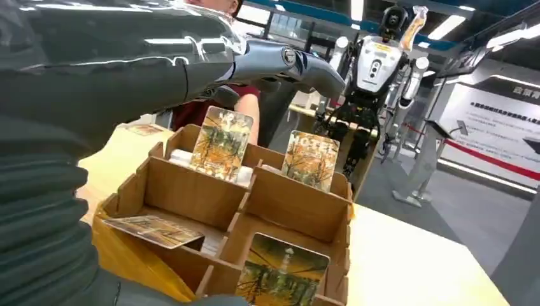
Input: hey which is further back, point (328, 244) or point (248, 289)
Output: Point (328, 244) is farther.
Input: What depth would a depth sensor at the camera report for point (210, 130)?
Output: I'd estimate 30.0 cm.
Input: Which of point (264, 138) or point (283, 294) is the shorter distance from the camera?
Output: Point (283, 294), it seems.
